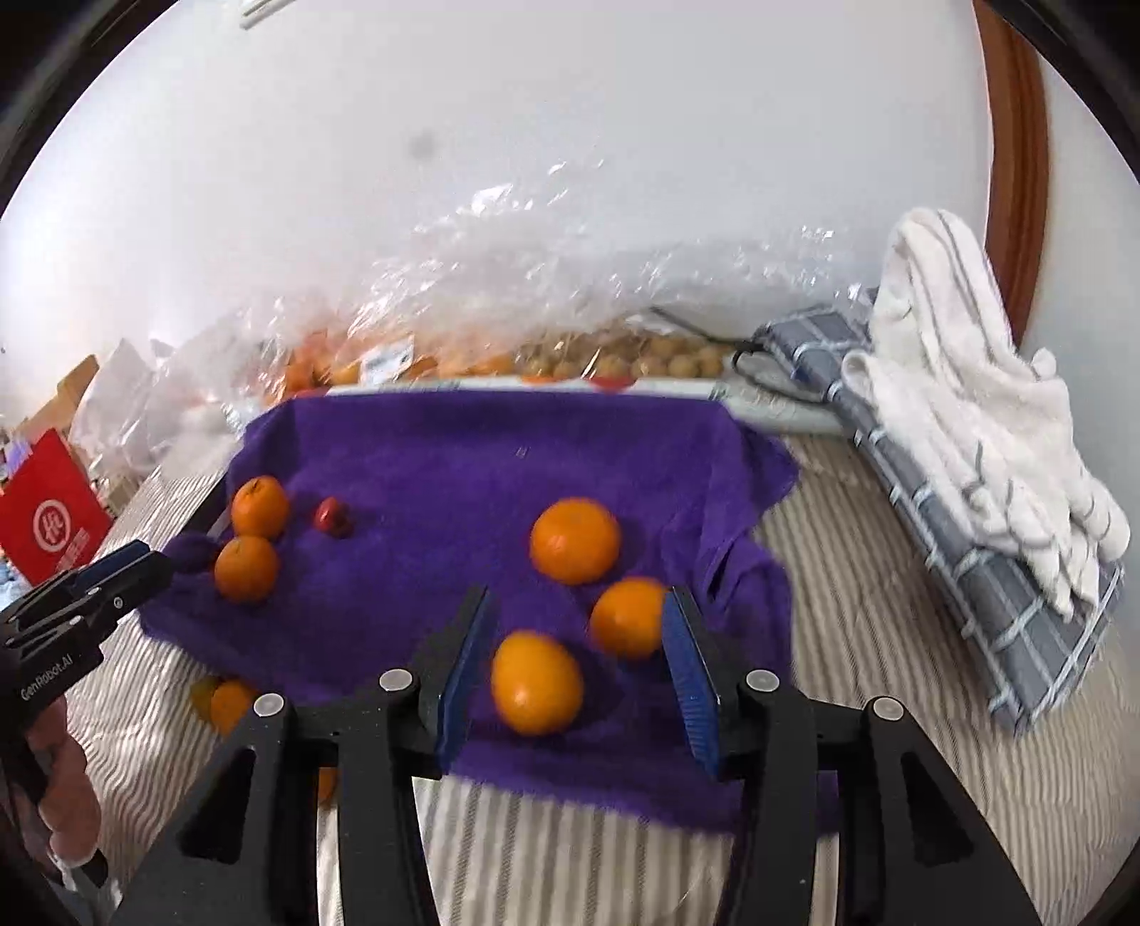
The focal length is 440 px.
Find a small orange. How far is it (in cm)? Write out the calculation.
Location: (627, 612)
Opposite edges: (622, 657), (630, 577)
Apparent size = √((630 - 622)² + (657 - 577)²) = 80 px
Physical size ≈ 3.1 cm
Distance from the camera = focal length × physical size / apparent size = 440 × 3.1 / 80 = 17.1 cm
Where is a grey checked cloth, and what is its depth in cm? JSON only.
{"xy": [813, 342], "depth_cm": 25.7}
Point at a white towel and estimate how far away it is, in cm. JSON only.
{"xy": [932, 300], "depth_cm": 18.1}
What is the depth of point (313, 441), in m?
0.29
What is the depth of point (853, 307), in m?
0.21
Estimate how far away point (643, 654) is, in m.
0.16
